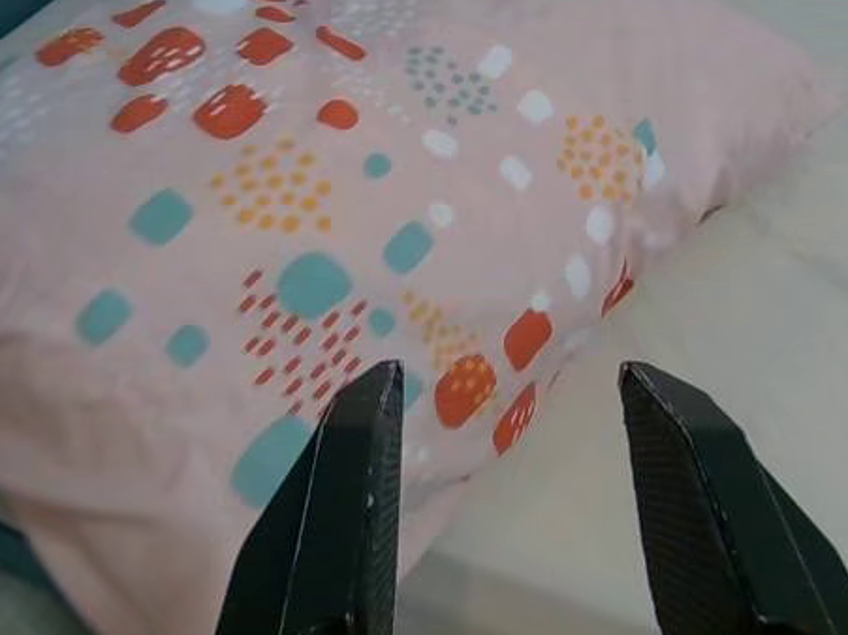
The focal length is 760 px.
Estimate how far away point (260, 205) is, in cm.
33.6
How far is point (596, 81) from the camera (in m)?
0.462
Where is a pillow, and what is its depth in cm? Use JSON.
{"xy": [324, 154], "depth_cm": 36.0}
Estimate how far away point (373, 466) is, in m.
0.085
